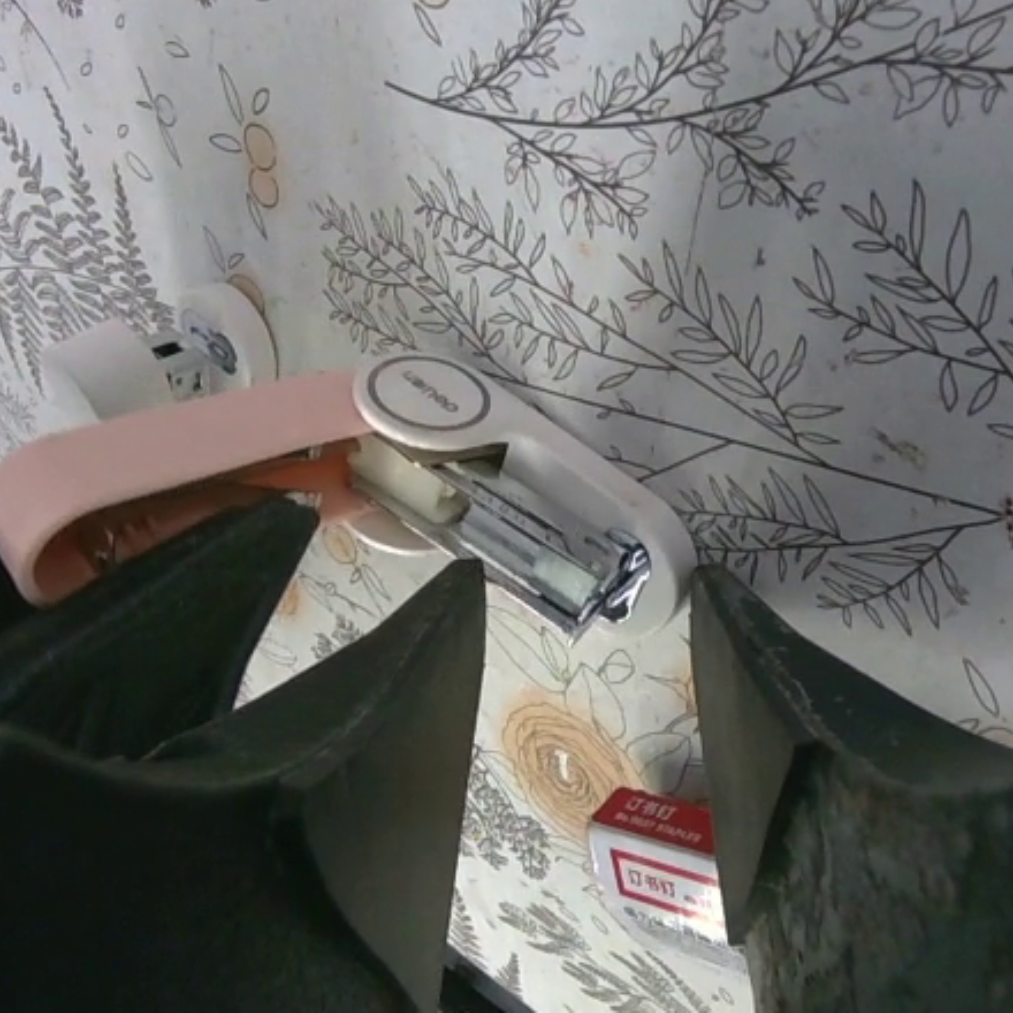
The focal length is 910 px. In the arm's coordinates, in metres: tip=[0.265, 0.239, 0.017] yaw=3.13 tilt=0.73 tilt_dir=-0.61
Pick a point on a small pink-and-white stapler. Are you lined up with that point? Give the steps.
Small pink-and-white stapler: pixel (399, 427)
Where the gripper would land if lowered vertically: (586, 583)
Gap right in the image ≈ -0.028 m
Gap up in the image ≈ 0.026 m
Image right, in the arm's axes = (cos(yaw), sin(yaw)) = (cos(3.13), sin(3.13)) = (-1.000, 0.012)
Image up, in the arm's axes = (-sin(yaw), cos(yaw)) = (-0.012, -1.000)
Move = gap right * image right + gap up * image up = -0.028 * (-1.000, 0.012) + 0.026 * (-0.012, -1.000) = (0.028, -0.026) m
New position = tip + move = (0.265, 0.239) + (0.028, -0.026) = (0.293, 0.213) m
Distance to move = sqrt(0.028^2 + (-0.026)^2) = 0.038 m
Lined up (within 0.02 m)? 0.038 >= 0.02, so no
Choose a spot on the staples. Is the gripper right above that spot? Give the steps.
Staples: pixel (535, 542)
Where the gripper would land if lowered vertically: (586, 583)
Gap right in the image ≈ -0.007 m
Gap up in the image ≈ 0.008 m
Image right, in the arm's axes = (cos(yaw), sin(yaw)) = (cos(3.13), sin(3.13)) = (-1.000, 0.012)
Image up, in the arm's axes = (-sin(yaw), cos(yaw)) = (-0.012, -1.000)
Move = gap right * image right + gap up * image up = -0.007 * (-1.000, 0.012) + 0.008 * (-0.012, -1.000) = (0.007, -0.008) m
New position = tip + move = (0.265, 0.239) + (0.007, -0.008) = (0.272, 0.231) m
Distance to move = sqrt(0.007^2 + (-0.008)^2) = 0.011 m
Lined up (within 0.02 m)? 0.011 < 0.02, so yes
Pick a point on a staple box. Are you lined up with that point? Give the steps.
Staple box: pixel (657, 846)
Where the gripper would land if lowered vertically: (586, 583)
Gap right in the image ≈ 0.018 m
Gap up in the image ≈ -0.048 m
Image right, in the arm's axes = (cos(yaw), sin(yaw)) = (cos(3.13), sin(3.13)) = (-1.000, 0.012)
Image up, in the arm's axes = (-sin(yaw), cos(yaw)) = (-0.012, -1.000)
Move = gap right * image right + gap up * image up = 0.018 * (-1.000, 0.012) + (-0.048) * (-0.012, -1.000) = (-0.017, 0.048) m
New position = tip + move = (0.265, 0.239) + (-0.017, 0.048) = (0.248, 0.287) m
Distance to move = sqrt((-0.017)^2 + 0.048^2) = 0.051 m
Lined up (within 0.02 m)? 0.051 >= 0.02, so no
